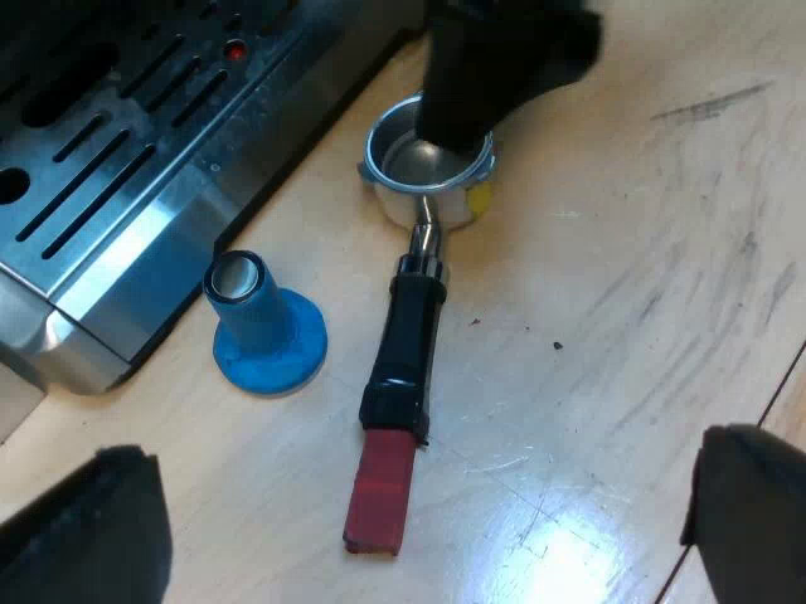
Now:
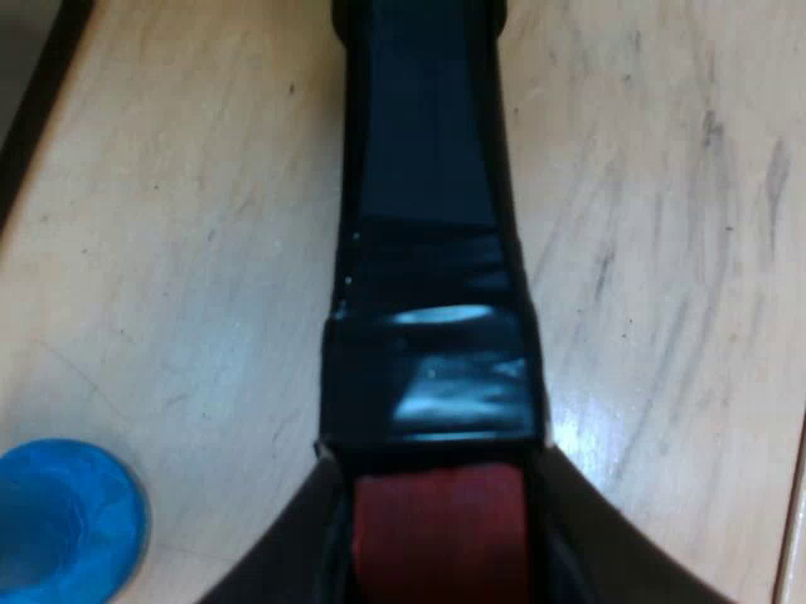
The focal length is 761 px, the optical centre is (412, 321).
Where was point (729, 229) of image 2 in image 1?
[741, 306]
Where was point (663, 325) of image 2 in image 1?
[678, 348]
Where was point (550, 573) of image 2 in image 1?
on the gripper
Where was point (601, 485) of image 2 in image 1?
[606, 428]
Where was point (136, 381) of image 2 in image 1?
[341, 279]
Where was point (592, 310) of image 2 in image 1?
[635, 325]
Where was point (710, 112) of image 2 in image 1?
[752, 233]
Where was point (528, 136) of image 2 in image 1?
[628, 213]
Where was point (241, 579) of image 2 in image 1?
on the gripper
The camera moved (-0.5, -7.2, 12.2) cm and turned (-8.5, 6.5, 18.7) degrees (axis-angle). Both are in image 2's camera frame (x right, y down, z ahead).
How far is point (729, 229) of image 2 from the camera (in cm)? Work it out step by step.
Match in image 1: (741, 306)
Lens distortion: small
Without the rotation = (741, 306) rotated by (8.5, -6.5, -18.7) degrees = (611, 107)
Disparity in y = 107 - 229 = -122 px
Pixels from centre = 107 - 321 = -214 px
Depth = (focal length · move down - pixels from centre · move ahead) / disparity = (761 · (-7.2) - (-214) · 12.2) / (-122) = (-5479.2 - (-2610.8)) / (-122) = -2868.4 / (-122) = 23.5 cm
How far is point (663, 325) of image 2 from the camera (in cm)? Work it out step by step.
Match in image 1: (678, 348)
Lens distortion: small
Without the rotation = (678, 348) rotated by (8.5, -6.5, -18.7) degrees = (565, 166)
Disparity in y = 166 - 325 = -159 px
Pixels from centre = 166 - 321 = -155 px
Depth = (focal length · move down - pixels from centre · move ahead) / disparity = (761 · (-7.2) - (-155) · 12.2) / (-159) = (-5479.2 - (-1891)) / (-159) = -3588.2 / (-159) = 22.6 cm
